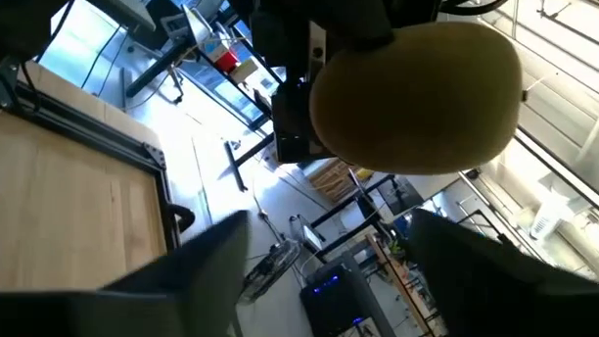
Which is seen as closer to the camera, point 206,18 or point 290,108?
point 290,108

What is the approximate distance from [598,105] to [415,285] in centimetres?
308.7

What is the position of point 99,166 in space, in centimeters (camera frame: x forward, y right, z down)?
(63.3, -39.8, -0.5)

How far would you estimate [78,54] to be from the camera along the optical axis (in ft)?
7.64

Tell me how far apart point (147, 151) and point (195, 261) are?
30.55 inches

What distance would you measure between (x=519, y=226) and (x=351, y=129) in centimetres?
588.5

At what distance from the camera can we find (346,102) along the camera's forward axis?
0.11 metres

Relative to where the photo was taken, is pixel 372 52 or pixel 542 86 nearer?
pixel 372 52

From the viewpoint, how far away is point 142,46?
10.467 ft

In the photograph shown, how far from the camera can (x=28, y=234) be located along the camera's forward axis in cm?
44.1

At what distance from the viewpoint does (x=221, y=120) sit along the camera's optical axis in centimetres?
409.7

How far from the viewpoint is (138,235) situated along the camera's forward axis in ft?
1.99

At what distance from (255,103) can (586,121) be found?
13.979 feet

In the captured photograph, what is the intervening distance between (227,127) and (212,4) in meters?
1.49

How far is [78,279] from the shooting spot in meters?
0.46

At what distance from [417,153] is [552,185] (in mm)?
5792

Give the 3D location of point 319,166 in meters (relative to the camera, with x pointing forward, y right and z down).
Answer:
(5.792, 0.369, -0.046)

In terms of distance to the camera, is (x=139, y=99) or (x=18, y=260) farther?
(x=139, y=99)

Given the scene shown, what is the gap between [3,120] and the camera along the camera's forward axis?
516 mm

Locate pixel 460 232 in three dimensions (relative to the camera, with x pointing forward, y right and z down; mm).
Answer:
(83, 42, 17)

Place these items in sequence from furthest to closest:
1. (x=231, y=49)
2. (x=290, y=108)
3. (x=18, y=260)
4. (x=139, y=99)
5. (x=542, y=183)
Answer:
(x=542, y=183)
(x=139, y=99)
(x=231, y=49)
(x=18, y=260)
(x=290, y=108)

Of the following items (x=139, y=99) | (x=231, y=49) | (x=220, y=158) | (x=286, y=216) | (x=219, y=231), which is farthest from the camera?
(x=286, y=216)

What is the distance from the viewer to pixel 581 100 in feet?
12.37
